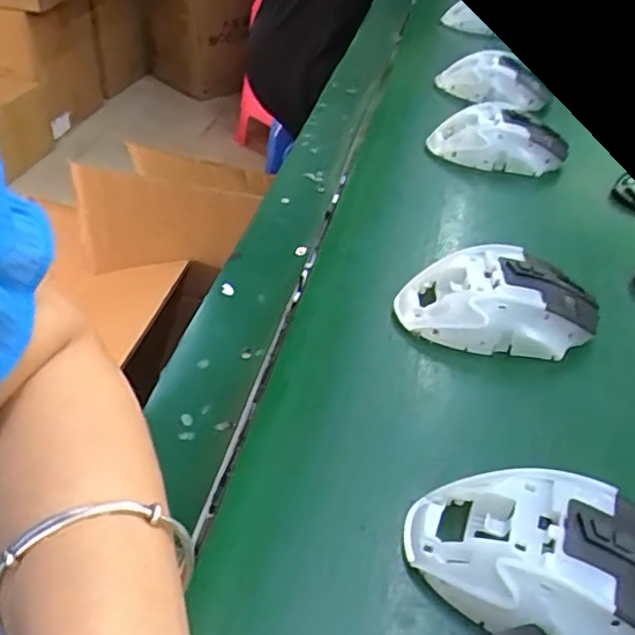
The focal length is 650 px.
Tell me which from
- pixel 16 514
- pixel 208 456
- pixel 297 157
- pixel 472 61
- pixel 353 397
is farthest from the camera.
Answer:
pixel 472 61

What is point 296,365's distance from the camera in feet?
1.220

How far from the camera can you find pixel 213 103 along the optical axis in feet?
6.334

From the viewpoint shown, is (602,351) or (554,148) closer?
(602,351)

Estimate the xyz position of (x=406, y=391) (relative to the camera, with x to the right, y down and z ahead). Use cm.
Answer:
(4.8, 4.0, 35.0)

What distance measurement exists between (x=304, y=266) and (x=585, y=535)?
0.236m

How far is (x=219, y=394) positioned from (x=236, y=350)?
0.110 ft

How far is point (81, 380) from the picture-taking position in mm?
256

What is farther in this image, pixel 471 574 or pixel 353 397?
pixel 353 397

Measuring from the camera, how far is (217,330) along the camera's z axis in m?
0.374

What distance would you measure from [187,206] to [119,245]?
0.143 metres

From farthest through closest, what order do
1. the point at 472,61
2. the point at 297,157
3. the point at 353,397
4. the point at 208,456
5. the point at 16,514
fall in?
1. the point at 472,61
2. the point at 297,157
3. the point at 353,397
4. the point at 208,456
5. the point at 16,514

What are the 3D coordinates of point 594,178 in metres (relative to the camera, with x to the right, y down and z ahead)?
(0.226, -0.114, 0.533)

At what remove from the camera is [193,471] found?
300 millimetres

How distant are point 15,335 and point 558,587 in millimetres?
216

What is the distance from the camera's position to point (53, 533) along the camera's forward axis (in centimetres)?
20.4

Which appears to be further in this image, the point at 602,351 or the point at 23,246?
the point at 602,351

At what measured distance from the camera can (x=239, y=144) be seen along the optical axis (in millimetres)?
1827

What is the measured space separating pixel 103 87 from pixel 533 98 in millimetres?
1502

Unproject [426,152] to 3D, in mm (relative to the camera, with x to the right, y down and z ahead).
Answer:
(93, -140, 555)

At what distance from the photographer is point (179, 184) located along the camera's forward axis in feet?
2.641

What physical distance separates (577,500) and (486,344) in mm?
124

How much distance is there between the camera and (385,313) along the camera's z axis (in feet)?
1.280
